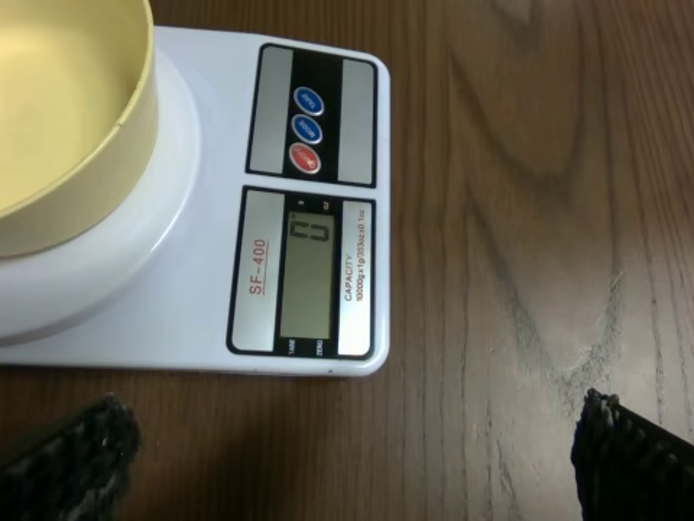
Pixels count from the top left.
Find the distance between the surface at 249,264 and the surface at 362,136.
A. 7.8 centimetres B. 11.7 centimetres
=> A
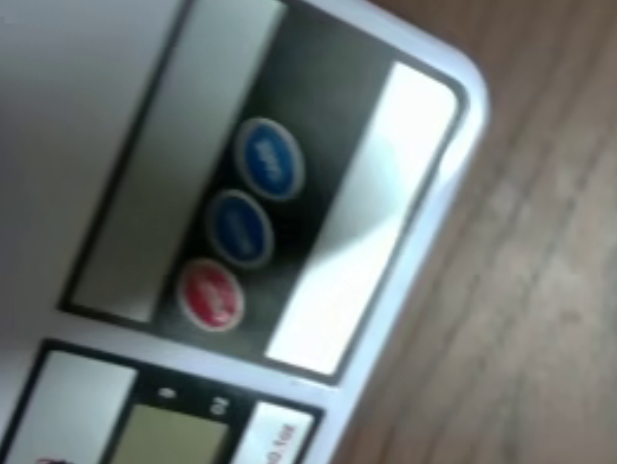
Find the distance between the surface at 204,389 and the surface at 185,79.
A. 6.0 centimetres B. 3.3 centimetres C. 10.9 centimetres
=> A
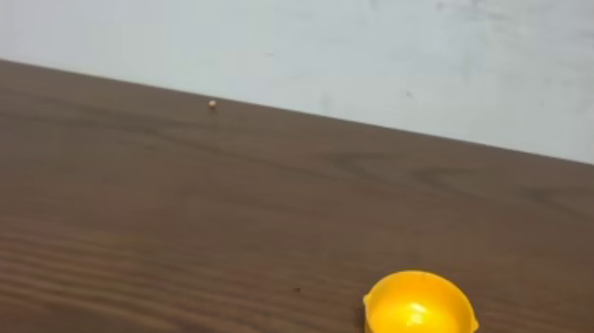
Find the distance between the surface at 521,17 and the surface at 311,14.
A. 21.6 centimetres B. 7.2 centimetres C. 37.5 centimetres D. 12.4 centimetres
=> A
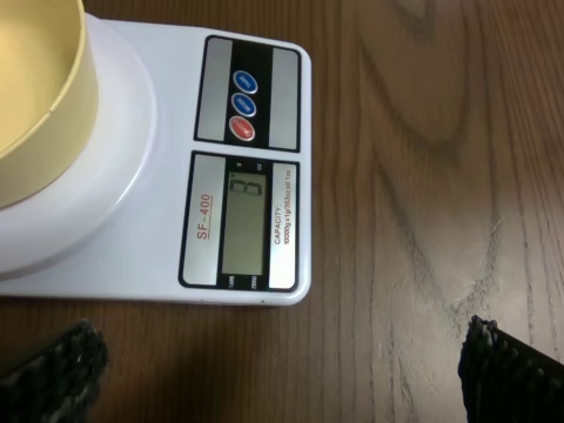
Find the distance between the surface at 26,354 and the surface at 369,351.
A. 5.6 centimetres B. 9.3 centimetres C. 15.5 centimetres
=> C
